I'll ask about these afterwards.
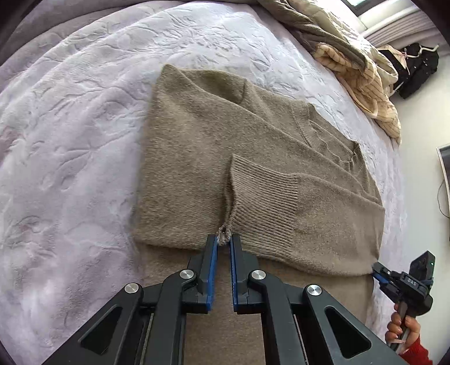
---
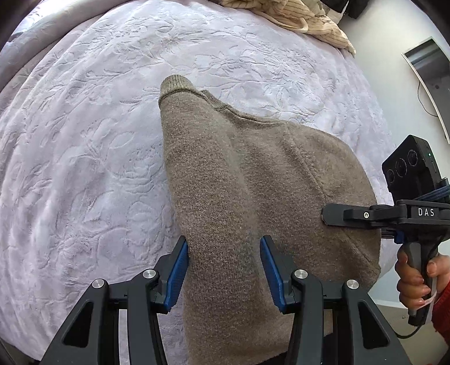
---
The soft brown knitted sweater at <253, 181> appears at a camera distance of 0.143 m.
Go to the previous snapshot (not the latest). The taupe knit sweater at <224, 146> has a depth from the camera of 0.150 m.
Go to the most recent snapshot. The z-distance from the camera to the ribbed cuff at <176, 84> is 0.146 m.
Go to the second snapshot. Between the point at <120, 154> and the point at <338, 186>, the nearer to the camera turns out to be the point at <338, 186>.
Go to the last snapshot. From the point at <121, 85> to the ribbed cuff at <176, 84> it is 0.098 m.
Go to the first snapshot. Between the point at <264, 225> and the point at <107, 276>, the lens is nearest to the point at <107, 276>.
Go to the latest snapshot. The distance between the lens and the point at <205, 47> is 0.235 m.
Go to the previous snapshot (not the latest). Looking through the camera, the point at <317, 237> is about 0.169 m away.
